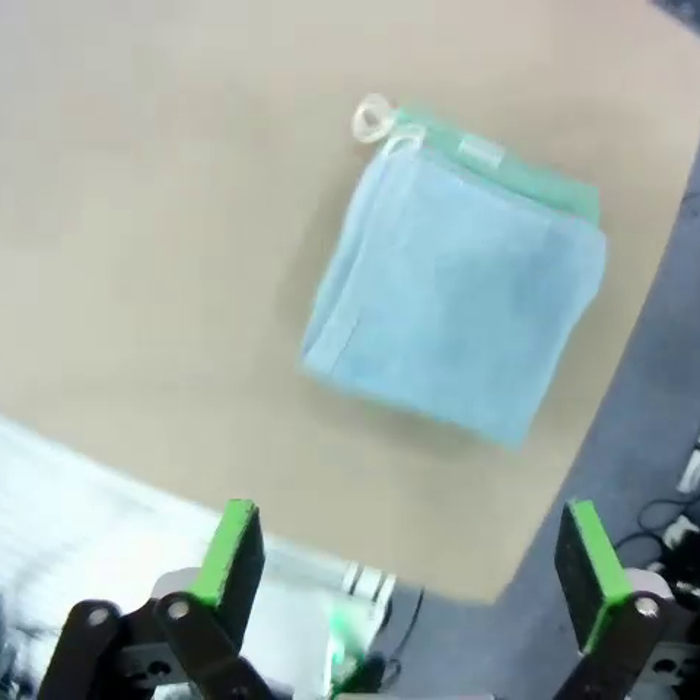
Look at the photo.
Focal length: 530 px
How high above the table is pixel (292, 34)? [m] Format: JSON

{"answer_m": 0.000}

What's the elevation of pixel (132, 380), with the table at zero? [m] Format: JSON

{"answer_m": 0.000}

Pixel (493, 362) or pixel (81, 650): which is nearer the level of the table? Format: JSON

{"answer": "pixel (493, 362)"}

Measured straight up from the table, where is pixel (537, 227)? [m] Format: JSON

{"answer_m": 0.044}

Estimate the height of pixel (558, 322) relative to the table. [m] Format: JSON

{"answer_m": 0.055}

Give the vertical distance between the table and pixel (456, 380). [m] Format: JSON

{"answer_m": 0.048}

